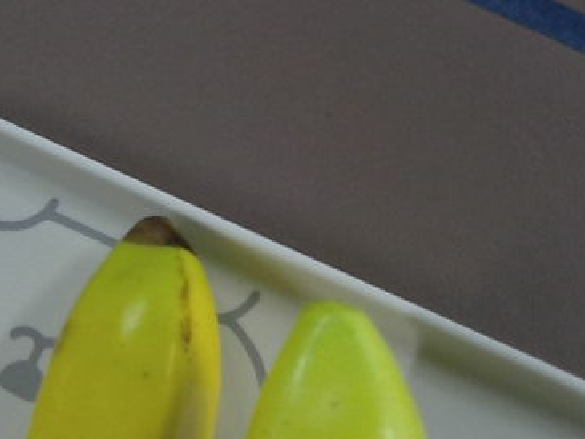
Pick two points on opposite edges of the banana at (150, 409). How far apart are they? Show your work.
Actual span ≈ 3.4 cm
Endpoints: (43, 382), (214, 426)
Apparent span = √((214 − 43)² + (426 − 382)²) = 177 px
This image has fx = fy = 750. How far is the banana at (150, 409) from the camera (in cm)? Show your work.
Depth = focal length × actual span ÷ apparent span = 750 × 3.4 ÷ 177 = 14.4 cm
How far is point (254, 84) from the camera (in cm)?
19.0
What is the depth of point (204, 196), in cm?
18.5
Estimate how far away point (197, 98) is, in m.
0.190
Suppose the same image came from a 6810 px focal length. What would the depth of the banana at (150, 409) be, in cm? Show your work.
Depth = focal length × actual span ÷ apparent span = 6810 × 3.4 ÷ 177 = 130.8 cm
